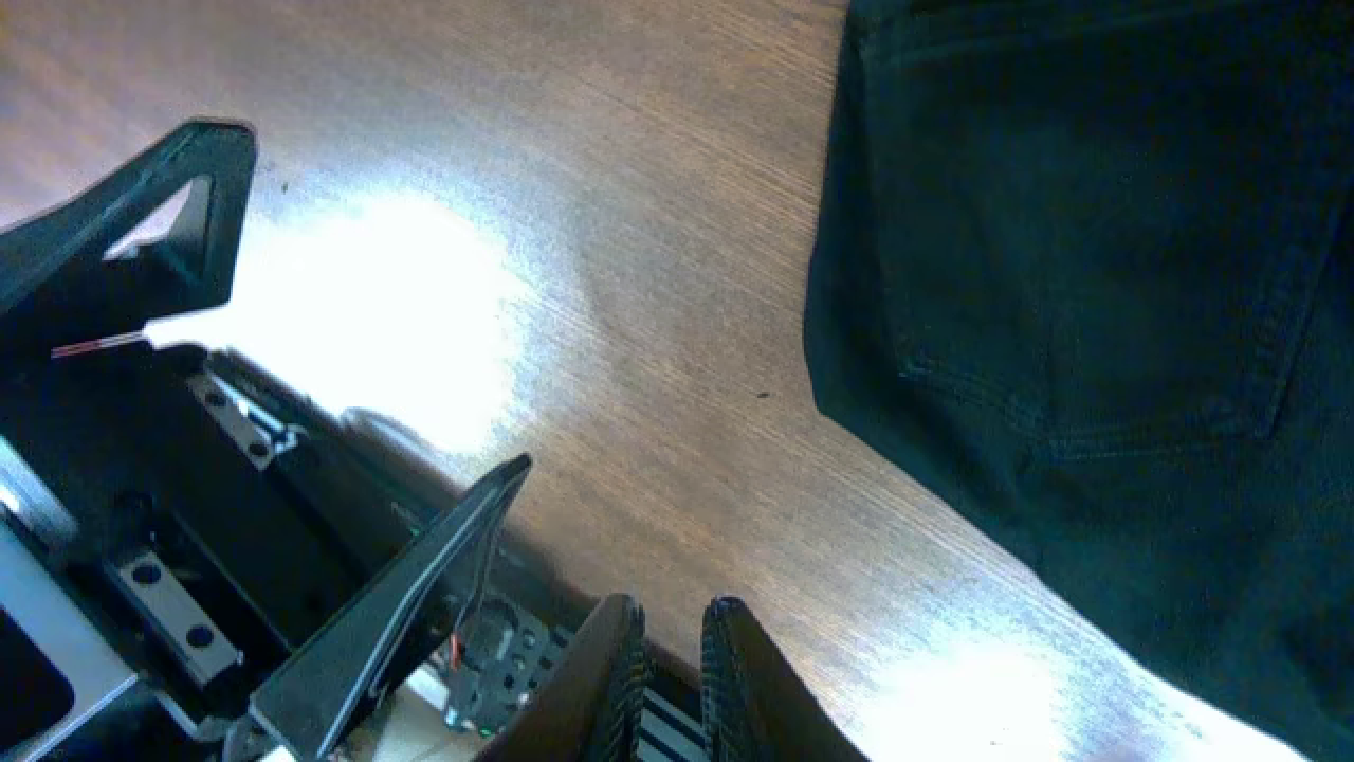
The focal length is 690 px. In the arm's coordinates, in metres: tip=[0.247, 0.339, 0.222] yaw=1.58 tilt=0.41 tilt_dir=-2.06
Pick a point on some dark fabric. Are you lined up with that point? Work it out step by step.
Dark fabric: at (1080, 314)
Spot straight below the gripper: (860, 345)
Gap right in the picture ≈ 0.084 m
Gap up in the picture ≈ 0.018 m
Picture right, in the arm's axes = (cos(yaw), sin(yaw)) = (cos(1.58), sin(1.58)) = (-0.009, 1.000)
Picture up, in the arm's axes = (-sin(yaw), cos(yaw)) = (-1.000, -0.009)
Move = gap right × picture right + gap up × picture up = 0.084 × (-0.009, 1.000) + 0.018 × (-1.000, -0.009) = (-0.019, 0.084) m
New position = tip + move = (0.247, 0.339) + (-0.019, 0.084) = (0.228, 0.423) m
Distance to move = √((-0.019)² + 0.084²) = 0.086 m
Lined up (within 0.02 m)? 0.086 ≥ 0.02, so no
